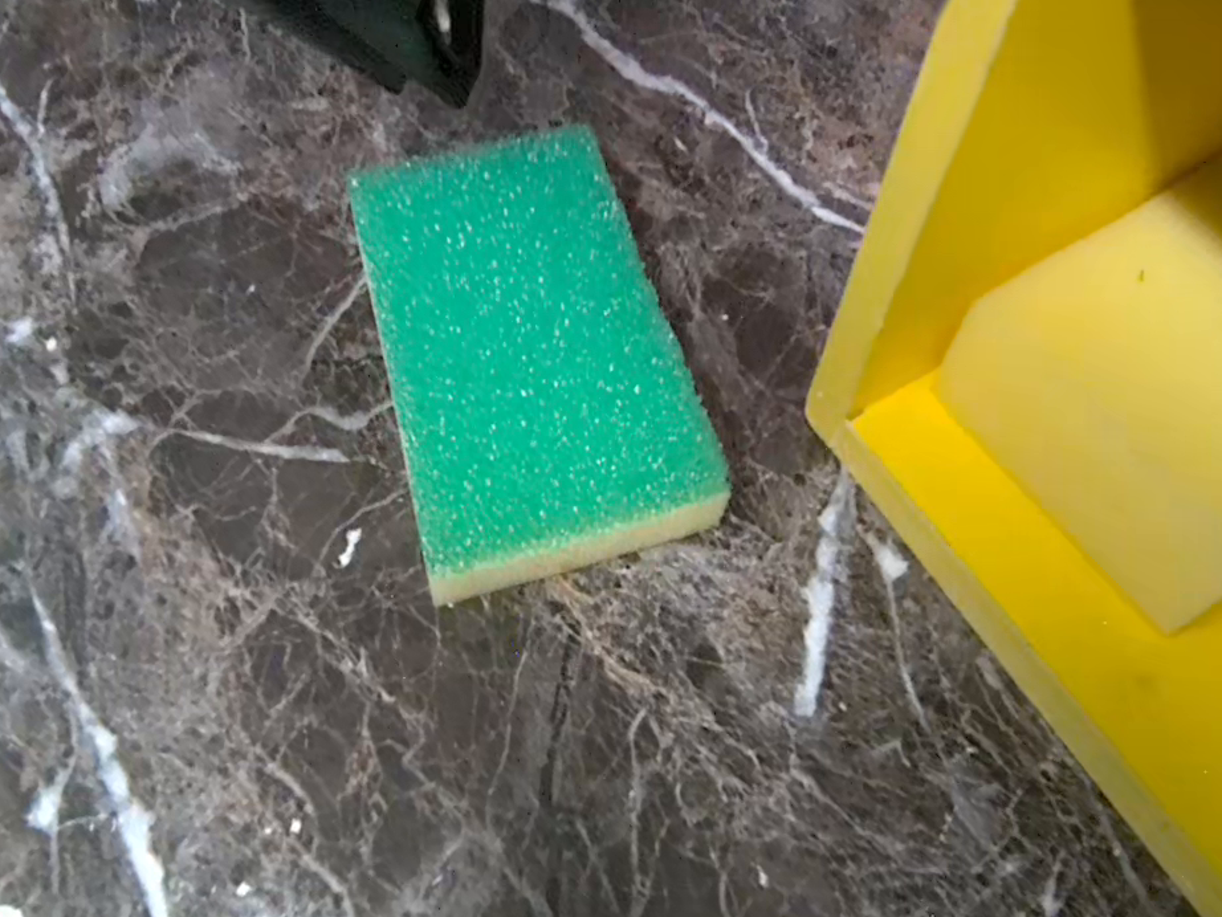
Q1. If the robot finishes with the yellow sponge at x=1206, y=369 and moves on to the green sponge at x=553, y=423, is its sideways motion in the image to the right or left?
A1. left

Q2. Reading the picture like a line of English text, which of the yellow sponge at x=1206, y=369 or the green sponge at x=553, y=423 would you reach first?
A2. the green sponge

